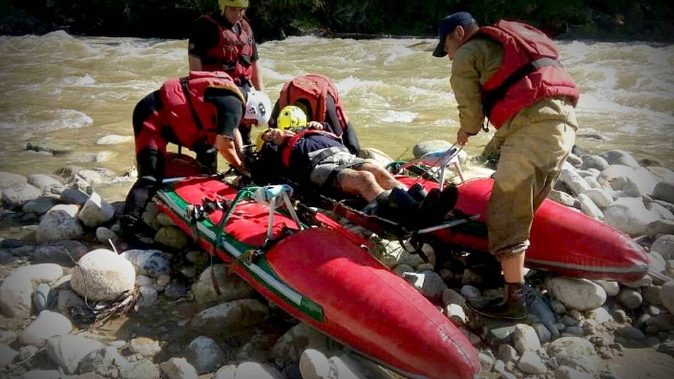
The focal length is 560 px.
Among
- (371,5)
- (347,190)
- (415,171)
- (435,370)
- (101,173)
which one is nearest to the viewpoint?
(435,370)

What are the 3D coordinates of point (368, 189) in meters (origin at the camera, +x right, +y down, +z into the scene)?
(0.20, 0.00, 3.62)

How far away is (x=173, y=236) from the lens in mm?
4027

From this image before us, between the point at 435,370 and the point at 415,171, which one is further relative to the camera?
the point at 415,171

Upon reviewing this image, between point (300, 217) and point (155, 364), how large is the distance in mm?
1204

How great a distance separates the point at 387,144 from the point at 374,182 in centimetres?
370

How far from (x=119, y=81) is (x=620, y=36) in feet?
44.1

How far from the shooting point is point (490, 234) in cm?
307

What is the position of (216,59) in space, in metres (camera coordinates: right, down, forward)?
(-1.09, -1.19, 5.07)

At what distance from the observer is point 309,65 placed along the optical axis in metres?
12.9

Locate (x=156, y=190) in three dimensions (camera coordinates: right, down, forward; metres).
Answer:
(-1.34, 0.01, 4.11)

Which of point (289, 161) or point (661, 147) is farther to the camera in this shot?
point (661, 147)

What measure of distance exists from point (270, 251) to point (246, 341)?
0.49 meters

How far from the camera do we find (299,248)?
293 cm

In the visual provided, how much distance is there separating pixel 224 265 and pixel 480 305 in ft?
5.14

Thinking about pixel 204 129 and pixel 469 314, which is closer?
pixel 469 314

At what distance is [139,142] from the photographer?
13.7ft

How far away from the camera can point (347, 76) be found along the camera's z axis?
37.9ft

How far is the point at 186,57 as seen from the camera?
513 inches

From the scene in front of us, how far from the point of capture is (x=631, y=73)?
10.3 metres

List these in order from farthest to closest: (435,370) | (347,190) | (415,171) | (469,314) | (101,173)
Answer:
(101,173) > (415,171) > (347,190) > (469,314) > (435,370)

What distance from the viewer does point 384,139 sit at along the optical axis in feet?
24.6

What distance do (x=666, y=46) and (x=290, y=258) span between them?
13.8m
